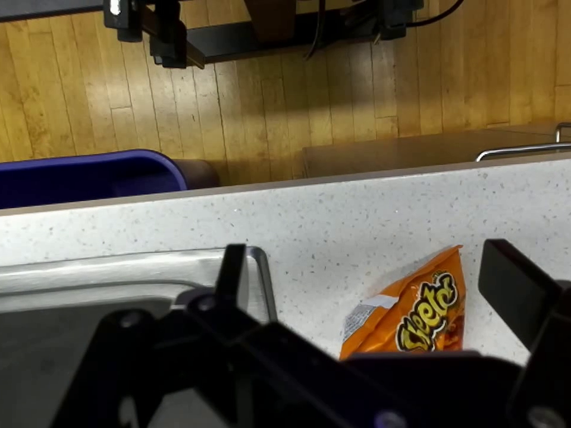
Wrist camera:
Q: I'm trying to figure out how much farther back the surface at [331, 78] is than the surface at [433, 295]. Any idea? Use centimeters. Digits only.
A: 83.4
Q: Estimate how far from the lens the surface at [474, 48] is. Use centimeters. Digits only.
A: 111.2
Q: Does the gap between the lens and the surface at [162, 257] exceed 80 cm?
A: No
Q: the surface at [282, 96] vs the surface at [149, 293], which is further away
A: surface at [282, 96]
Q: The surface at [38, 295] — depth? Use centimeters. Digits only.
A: 34.6
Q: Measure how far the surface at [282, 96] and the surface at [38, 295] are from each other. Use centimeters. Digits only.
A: 90.1
